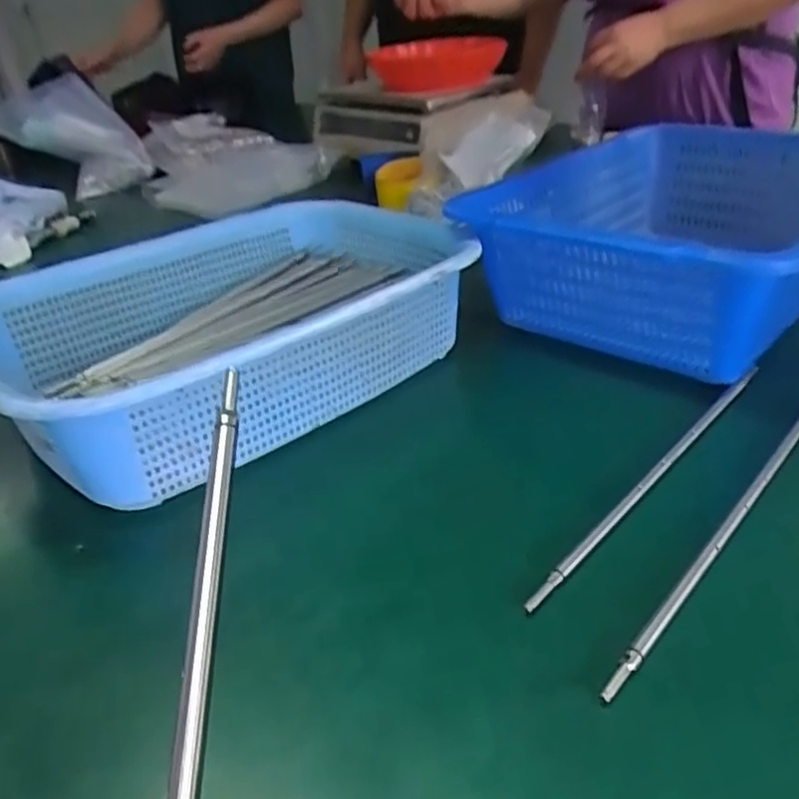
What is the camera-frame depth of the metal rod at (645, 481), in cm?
40.6
